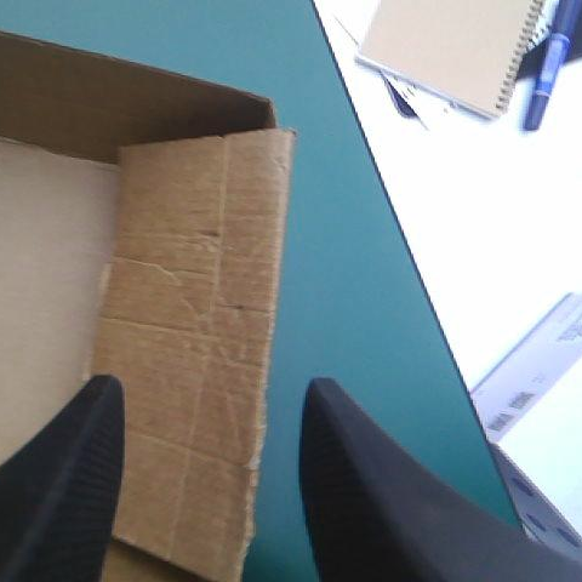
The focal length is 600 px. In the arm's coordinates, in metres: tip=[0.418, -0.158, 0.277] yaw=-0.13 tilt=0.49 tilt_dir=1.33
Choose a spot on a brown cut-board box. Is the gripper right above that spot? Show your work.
Brown cut-board box: pixel (55, 215)
Where the gripper would land: (183, 365)
Offset right in the picture ≈ -0.074 m
Offset up in the picture ≈ 0.083 m
Picture right, in the arm's axes = (cos(yaw), sin(yaw)) = (cos(-0.13), sin(-0.13)) = (0.992, -0.130)
Picture up, in the arm's axes = (-sin(yaw), cos(yaw)) = (0.130, 0.992)
Move = offset right × picture right + offset up × picture up = -0.074 × (0.992, -0.130) + 0.083 × (0.130, 0.992) = (-0.063, 0.092) m
New position = tip + move = (0.418, -0.158) + (-0.063, 0.092) = (0.355, -0.066) m
Distance to move = √((-0.063)² + 0.092²) = 0.112 m
Lined up (within 0.02 m)? 0.112 ≥ 0.02, so no
